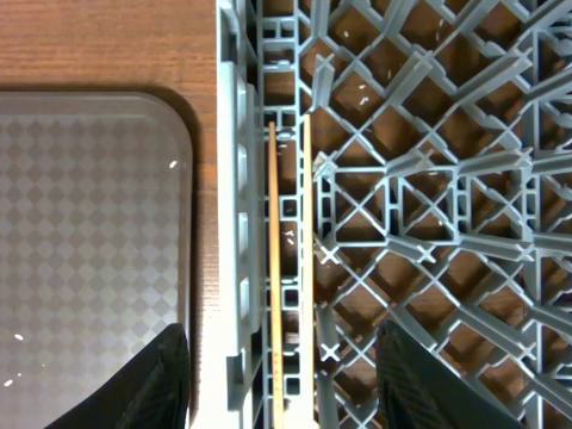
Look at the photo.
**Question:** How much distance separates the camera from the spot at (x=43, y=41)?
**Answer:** roughly 0.313 m

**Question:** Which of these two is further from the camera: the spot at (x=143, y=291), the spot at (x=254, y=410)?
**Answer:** the spot at (x=143, y=291)

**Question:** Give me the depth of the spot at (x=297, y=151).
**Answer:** roughly 0.289 m

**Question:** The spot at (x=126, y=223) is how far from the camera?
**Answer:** roughly 0.309 m

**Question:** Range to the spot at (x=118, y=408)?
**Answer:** roughly 0.064 m

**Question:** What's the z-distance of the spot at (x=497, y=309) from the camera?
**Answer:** roughly 0.294 m

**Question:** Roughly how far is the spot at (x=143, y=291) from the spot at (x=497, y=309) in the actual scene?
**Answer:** roughly 0.276 m

